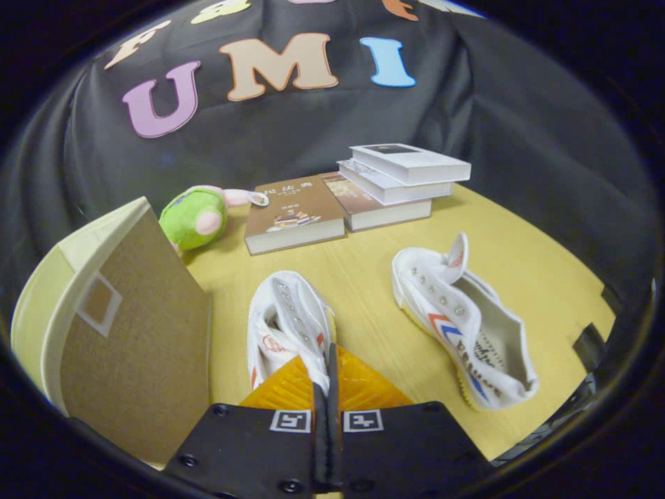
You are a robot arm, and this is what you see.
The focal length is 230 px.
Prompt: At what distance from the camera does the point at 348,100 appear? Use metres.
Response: 0.586 m.

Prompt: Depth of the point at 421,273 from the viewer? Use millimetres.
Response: 223 mm.

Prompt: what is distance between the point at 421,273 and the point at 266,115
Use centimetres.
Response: 66.9 cm.

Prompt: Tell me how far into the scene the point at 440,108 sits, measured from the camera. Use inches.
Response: 24.6 in.

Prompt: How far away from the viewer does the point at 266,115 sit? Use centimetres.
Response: 56.7 cm.

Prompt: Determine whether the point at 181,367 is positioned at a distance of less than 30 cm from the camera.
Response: Yes.

